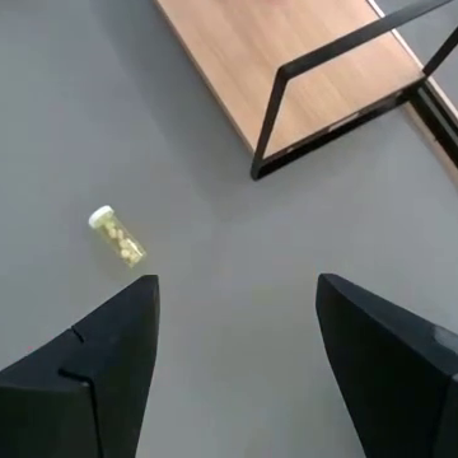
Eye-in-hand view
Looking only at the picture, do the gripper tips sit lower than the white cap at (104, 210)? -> Yes.
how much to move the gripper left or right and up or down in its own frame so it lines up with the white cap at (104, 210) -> It's 11.1 cm to the left and 7.0 cm down.
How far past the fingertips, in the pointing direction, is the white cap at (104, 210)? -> 28.5 cm ahead.
